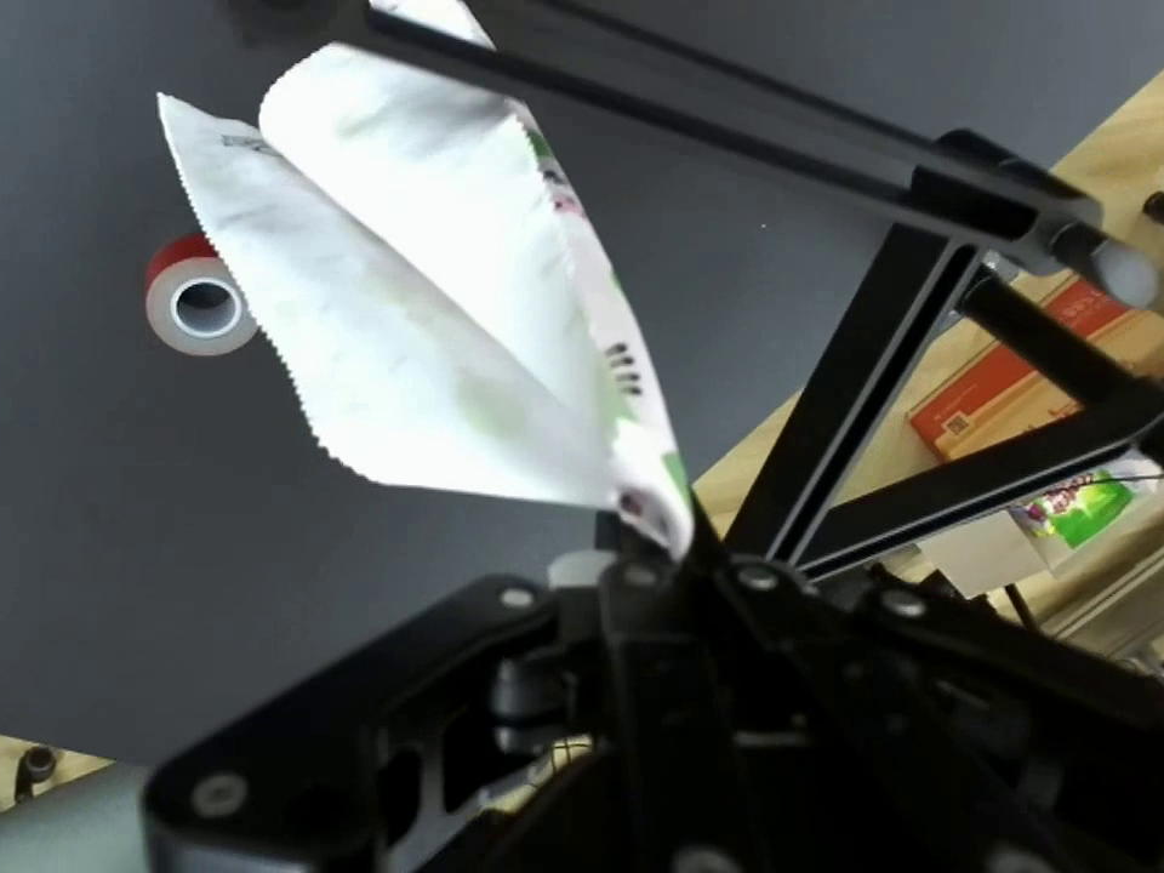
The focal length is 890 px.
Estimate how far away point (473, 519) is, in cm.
58.8
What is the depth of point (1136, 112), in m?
1.539
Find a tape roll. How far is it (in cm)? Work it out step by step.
Pixel: (197, 307)
Endpoints: (162, 250), (221, 353)
Size in the image = √((221 − 162)² + (353 − 250)²) = 119 px
True size ≈ 5.4 cm
Distance from the camera = focal length × true size / size in the image = 890 × 5.4 / 119 = 40.4 cm
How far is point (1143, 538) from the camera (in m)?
2.471
